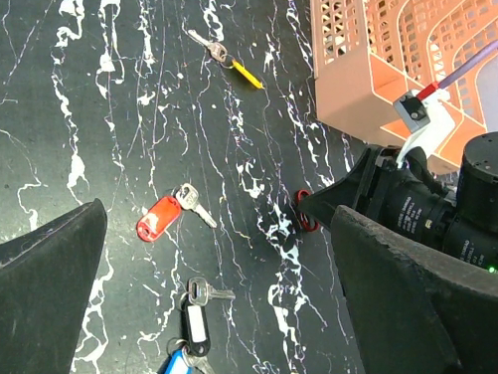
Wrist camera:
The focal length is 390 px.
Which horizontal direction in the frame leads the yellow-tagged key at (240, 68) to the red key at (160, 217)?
left
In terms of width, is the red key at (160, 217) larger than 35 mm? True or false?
false
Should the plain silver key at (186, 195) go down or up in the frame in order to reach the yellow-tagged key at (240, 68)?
up
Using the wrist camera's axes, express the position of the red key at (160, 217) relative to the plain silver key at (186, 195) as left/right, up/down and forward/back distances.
left: 21 mm, down: 17 mm, back: 23 mm
